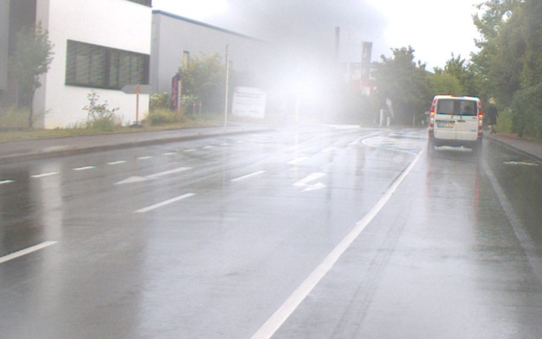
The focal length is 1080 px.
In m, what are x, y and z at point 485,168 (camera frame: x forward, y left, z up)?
(34.99, -6.98, 0.00)

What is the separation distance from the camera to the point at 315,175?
2270 cm

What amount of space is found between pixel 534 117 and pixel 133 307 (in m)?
40.9

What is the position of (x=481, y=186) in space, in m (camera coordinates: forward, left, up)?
(35.03, -6.85, -0.58)

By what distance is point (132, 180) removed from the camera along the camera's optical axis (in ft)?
66.3

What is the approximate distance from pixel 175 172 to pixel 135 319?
15108mm

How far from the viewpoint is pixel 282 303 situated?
8473 mm

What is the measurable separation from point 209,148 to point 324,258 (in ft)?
71.0

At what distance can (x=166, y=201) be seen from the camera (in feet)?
53.3

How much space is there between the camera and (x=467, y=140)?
34977 millimetres

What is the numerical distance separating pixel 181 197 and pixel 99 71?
98.0ft

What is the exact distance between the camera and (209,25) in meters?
73.1

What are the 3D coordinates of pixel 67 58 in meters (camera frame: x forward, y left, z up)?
(42.94, 7.72, 4.07)

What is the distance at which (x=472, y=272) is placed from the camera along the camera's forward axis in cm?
1013

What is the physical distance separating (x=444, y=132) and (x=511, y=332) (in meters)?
27.9

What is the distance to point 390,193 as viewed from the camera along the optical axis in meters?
19.1

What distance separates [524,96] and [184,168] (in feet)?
92.2

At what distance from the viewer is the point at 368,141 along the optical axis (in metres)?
40.9
